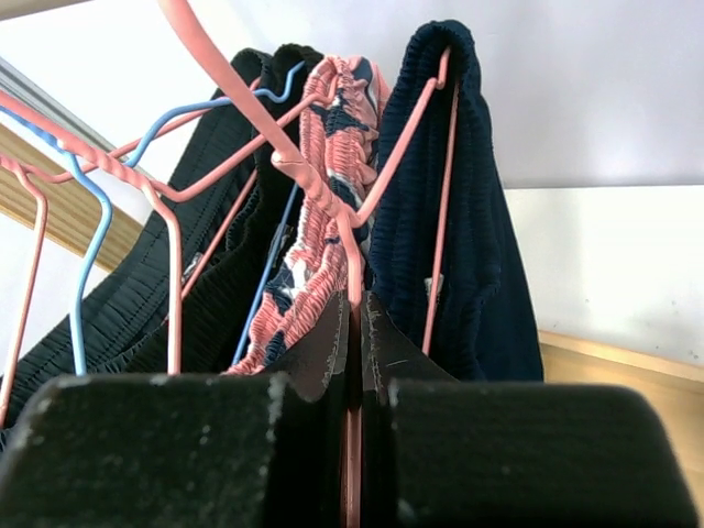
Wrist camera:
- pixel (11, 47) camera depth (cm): 59.4
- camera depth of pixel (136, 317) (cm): 28.4
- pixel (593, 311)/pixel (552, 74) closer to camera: pixel (552, 74)
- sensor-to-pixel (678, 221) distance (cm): 55.5
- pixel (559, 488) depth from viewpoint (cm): 2.8
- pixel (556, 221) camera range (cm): 61.8
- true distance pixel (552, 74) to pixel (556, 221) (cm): 24.0
